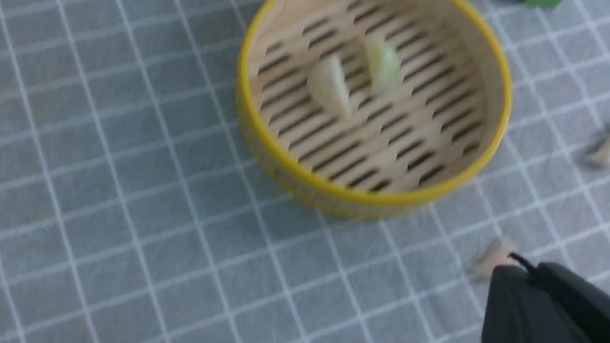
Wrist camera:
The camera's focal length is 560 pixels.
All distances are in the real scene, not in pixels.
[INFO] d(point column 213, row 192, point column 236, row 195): 1.9 cm
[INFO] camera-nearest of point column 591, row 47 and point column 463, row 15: point column 463, row 15
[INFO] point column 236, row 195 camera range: 46.5 cm
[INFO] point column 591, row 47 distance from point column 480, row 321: 30.0 cm
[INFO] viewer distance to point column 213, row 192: 46.3 cm
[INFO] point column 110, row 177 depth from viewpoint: 45.6 cm
